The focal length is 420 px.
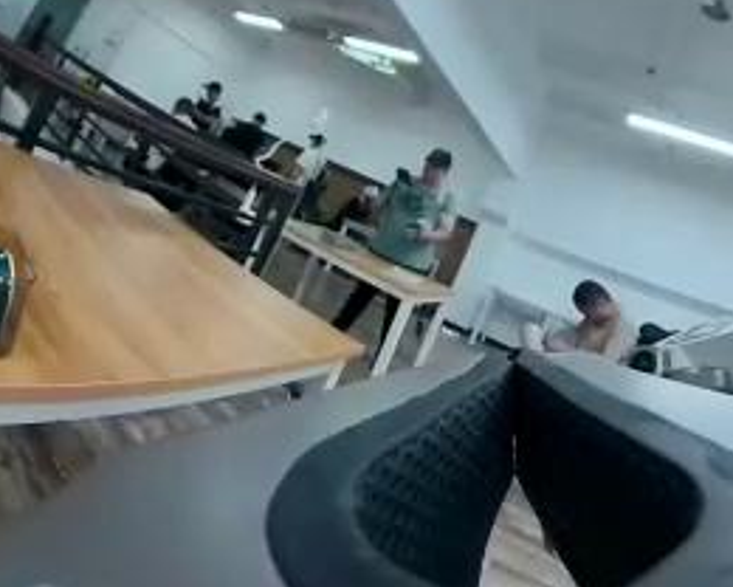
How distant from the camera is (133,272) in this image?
0.917m

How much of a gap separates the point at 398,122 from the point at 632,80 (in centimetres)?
348.0

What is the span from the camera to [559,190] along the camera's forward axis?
508.6 cm

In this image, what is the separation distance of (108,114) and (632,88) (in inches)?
188.84

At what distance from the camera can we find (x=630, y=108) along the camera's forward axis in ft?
13.458

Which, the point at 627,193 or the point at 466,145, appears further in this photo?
the point at 466,145

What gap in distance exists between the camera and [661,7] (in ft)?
7.755

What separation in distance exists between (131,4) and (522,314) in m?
7.462

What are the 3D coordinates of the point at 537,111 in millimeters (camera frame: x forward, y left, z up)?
(4855, -2151, 2289)

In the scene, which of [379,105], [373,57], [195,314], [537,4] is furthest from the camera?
[379,105]

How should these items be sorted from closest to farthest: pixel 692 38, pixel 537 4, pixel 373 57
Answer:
pixel 692 38 < pixel 537 4 < pixel 373 57

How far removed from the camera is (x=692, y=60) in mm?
2764

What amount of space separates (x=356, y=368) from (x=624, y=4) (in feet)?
12.424

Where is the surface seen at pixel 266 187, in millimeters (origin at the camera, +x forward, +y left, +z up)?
(2270, 538, 527)

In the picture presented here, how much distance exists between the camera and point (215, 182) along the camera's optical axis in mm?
3391

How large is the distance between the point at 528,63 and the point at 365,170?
3.046 m

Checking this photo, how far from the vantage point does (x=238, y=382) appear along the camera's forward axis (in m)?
0.795

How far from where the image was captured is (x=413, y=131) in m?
5.976

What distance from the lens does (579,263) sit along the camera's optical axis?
16.504ft

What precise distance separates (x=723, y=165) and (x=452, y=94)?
12.451ft

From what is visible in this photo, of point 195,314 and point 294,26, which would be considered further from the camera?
point 294,26

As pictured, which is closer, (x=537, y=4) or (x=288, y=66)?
(x=537, y=4)

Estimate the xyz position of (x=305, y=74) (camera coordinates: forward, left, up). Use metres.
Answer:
(6.353, 1.119, 3.349)
